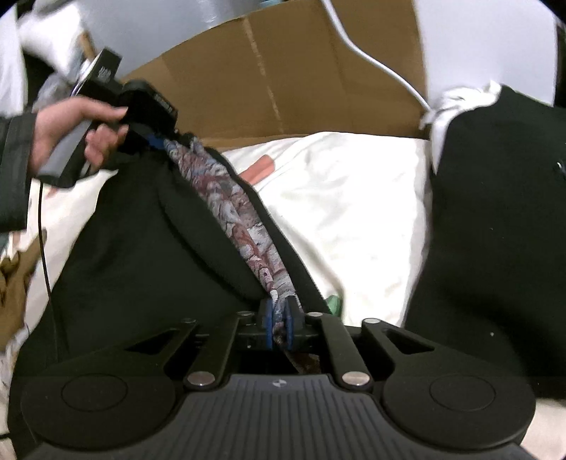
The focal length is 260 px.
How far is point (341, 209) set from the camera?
0.784ft

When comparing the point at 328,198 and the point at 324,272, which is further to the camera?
the point at 328,198

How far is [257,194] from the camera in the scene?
0.857 ft

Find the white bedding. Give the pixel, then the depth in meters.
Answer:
(354,198), 0.242 meters

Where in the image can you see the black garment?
(142,255)

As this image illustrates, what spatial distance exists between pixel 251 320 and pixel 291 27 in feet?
1.165

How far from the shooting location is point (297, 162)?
30.1cm

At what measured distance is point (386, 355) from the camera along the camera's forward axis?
6.4cm

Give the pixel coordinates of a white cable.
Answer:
[371,60]

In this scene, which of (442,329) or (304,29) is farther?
(304,29)

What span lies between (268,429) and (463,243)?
0.160 m

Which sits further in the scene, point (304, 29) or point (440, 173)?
point (304, 29)

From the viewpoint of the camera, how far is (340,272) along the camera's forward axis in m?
0.194

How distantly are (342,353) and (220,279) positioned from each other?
13.4 centimetres

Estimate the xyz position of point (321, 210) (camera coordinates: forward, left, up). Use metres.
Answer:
(0.246, -0.039, 0.028)

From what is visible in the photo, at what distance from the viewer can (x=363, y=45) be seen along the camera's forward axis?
24.1 cm

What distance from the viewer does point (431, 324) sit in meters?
0.134

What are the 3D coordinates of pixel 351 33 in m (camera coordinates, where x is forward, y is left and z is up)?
(0.235, -0.086, 0.249)

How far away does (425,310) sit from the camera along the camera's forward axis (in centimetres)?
14.2

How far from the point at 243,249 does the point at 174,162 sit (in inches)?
7.43
